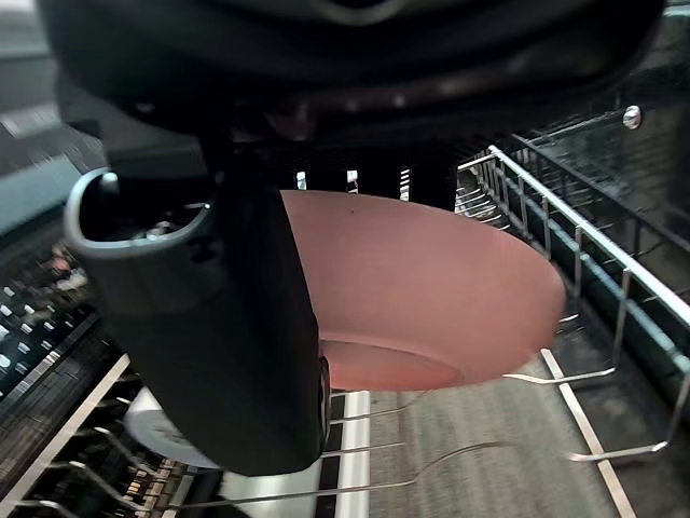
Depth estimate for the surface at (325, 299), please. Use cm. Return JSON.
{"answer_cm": 9.6}
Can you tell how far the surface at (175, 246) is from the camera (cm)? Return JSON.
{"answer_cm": 4.5}
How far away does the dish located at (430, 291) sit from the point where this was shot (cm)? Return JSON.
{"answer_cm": 9.6}
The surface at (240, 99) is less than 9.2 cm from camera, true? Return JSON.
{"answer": true}
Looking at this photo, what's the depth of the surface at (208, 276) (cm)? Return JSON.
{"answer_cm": 4.8}
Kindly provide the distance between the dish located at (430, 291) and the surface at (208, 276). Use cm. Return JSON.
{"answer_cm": 6.6}
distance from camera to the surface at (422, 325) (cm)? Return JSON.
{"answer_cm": 10.1}
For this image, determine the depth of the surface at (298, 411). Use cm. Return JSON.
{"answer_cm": 7.0}
